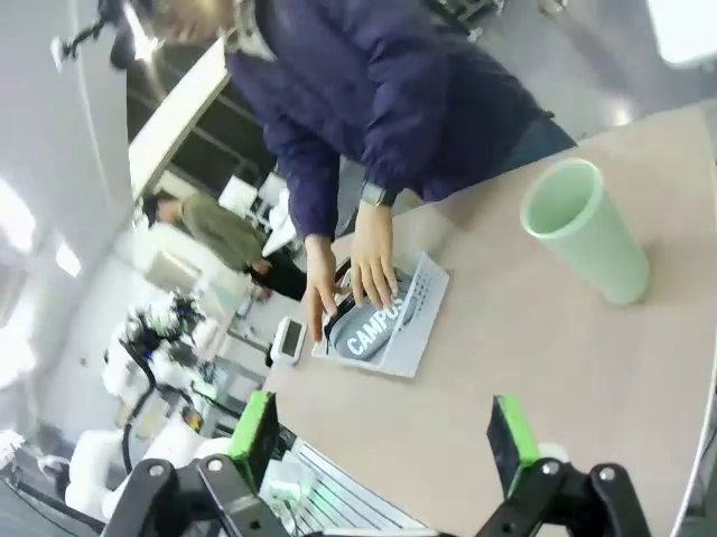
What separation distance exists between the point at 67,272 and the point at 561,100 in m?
5.029

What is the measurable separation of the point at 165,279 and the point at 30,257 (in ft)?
10.037

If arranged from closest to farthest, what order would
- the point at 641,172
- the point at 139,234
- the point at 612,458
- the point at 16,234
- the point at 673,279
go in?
the point at 612,458, the point at 673,279, the point at 641,172, the point at 16,234, the point at 139,234

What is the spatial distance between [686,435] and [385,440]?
1.501 feet

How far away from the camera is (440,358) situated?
61.4 centimetres

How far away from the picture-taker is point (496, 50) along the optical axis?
3111 millimetres

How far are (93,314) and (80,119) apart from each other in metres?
3.606

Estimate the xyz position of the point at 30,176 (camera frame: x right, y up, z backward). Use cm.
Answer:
(-224.8, 69.3, -205.5)

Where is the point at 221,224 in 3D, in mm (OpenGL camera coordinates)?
(-827, 318, -2307)

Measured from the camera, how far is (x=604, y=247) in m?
0.320

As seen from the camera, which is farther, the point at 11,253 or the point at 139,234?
the point at 139,234

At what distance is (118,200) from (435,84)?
5360mm

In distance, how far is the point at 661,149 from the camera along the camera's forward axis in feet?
1.362

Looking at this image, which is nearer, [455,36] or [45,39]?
[455,36]

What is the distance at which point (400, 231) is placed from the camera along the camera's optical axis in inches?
38.18

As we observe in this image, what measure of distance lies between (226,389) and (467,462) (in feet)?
7.409

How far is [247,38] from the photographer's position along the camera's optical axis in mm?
689

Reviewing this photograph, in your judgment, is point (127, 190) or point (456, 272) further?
point (127, 190)

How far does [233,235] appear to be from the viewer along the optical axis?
2.332 meters

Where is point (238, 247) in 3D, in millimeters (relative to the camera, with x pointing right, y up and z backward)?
(-729, 178, -2347)

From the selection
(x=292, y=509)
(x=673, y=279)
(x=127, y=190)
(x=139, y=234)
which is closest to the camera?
(x=673, y=279)

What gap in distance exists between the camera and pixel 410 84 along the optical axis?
1.889 feet

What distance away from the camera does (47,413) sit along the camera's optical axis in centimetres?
445.7
